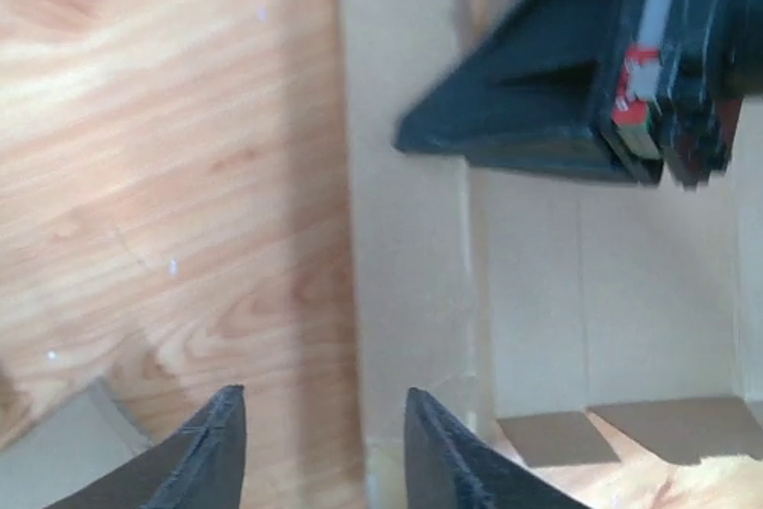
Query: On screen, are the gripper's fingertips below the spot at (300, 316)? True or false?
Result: True
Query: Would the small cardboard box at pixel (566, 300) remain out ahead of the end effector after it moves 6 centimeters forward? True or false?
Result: True
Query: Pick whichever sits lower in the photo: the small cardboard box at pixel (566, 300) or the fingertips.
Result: The fingertips
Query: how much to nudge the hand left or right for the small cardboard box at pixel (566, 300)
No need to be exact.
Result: 12 centimeters to the right
